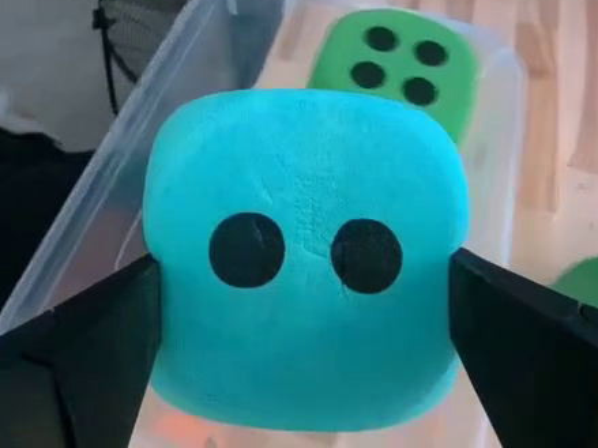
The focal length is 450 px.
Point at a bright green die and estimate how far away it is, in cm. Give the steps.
Location: (391, 55)
Edges: (328, 37), (474, 92)
Apparent span = √((474 − 328)² + (92 − 37)²) = 156 px
Real span ≈ 7.6 cm
Depth = focal length × real span / apparent span = 450 × 7.6 / 156 = 21.9 cm
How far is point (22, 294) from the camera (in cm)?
17.9
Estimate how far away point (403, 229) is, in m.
0.10
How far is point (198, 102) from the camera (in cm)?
10.6
